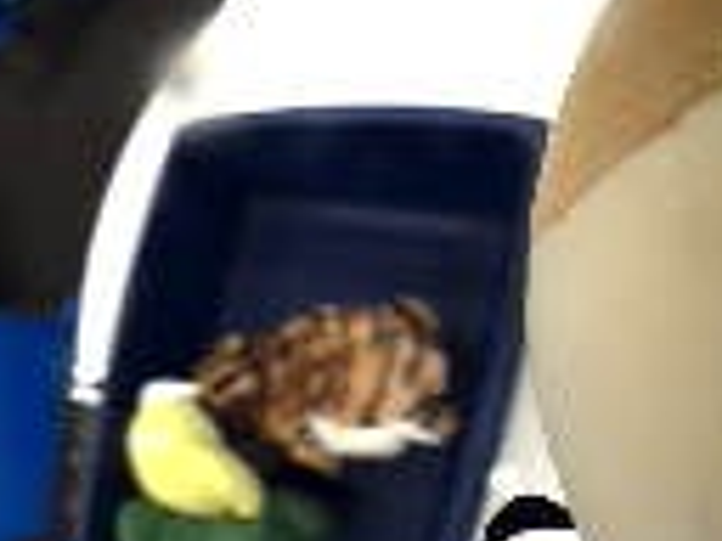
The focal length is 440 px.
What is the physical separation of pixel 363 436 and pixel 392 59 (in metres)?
0.351

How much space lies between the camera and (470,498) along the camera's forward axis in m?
0.183

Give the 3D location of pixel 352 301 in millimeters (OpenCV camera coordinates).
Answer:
(-6, 23, 334)

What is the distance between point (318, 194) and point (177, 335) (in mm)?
162

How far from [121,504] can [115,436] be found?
0.056 meters

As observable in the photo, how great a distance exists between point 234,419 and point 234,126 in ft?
0.677

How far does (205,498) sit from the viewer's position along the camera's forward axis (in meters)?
0.219

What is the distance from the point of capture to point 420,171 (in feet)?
0.997

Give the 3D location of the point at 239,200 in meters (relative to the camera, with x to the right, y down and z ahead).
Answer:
(-0.105, -0.065, 0.383)

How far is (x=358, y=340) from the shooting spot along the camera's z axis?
0.812ft

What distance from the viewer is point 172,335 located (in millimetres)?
316

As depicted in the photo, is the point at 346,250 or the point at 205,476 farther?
the point at 346,250

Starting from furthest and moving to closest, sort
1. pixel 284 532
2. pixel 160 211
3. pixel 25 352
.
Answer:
pixel 25 352 > pixel 160 211 > pixel 284 532

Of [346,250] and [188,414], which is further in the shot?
[346,250]

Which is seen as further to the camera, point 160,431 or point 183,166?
point 183,166

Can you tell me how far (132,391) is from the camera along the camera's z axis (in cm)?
28.1

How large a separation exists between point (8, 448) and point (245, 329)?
0.546 m

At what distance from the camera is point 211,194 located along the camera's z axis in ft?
1.164

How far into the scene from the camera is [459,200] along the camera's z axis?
316mm

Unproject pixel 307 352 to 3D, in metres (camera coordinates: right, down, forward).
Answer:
(-0.031, 0.048, 0.255)

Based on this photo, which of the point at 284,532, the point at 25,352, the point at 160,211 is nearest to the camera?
the point at 284,532

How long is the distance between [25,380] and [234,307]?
52.8 cm

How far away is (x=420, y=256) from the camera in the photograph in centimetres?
33.0
